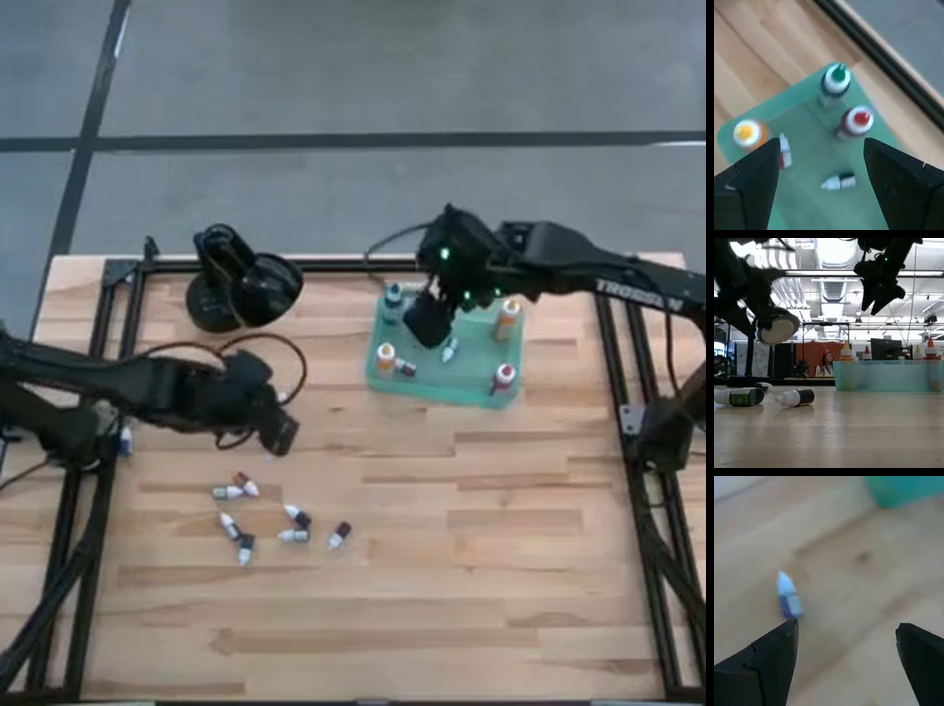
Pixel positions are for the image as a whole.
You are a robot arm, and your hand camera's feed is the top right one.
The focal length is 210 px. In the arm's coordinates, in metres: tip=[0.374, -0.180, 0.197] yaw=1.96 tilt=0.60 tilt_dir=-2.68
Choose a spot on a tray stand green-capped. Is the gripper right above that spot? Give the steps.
Tray stand green-capped: pixel (834, 79)
Going straight down, the gripper lands at: (820, 159)
Offset right in the picture ≈ 0.016 m
Offset up in the picture ≈ 0.084 m
Picture right, in the arm's axes = (cos(yaw), sin(yaw)) = (cos(1.96), sin(1.96)) = (-0.379, 0.925)
Picture up, in the arm's axes = (-sin(yaw), cos(yaw)) = (-0.925, -0.379)
Move = offset right · picture right + offset up · picture up = 0.016 · (-0.379, 0.925) + 0.084 · (-0.925, -0.379) = (-0.084, -0.017) m
Target = tip + move = (0.374, -0.180) + (-0.084, -0.017) = (0.290, -0.197) m
Distance to move = √((-0.084)² + (-0.017)²) = 0.086 m
Lined up (within 0.02 m)? 0.086 ≥ 0.02, so no
